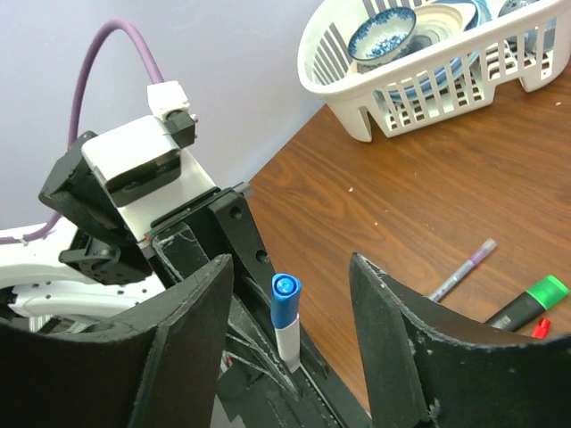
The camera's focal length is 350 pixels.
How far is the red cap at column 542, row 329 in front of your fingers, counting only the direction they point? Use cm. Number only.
6.5
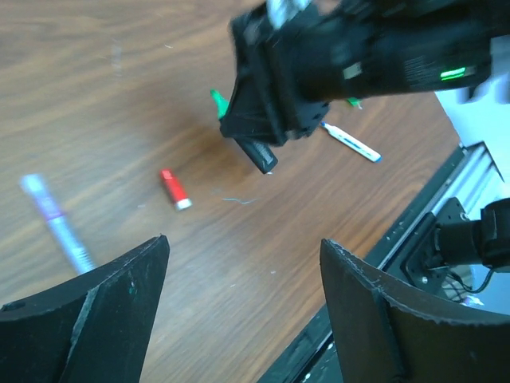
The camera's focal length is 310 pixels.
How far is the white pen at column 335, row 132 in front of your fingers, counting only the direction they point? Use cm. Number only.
26.2
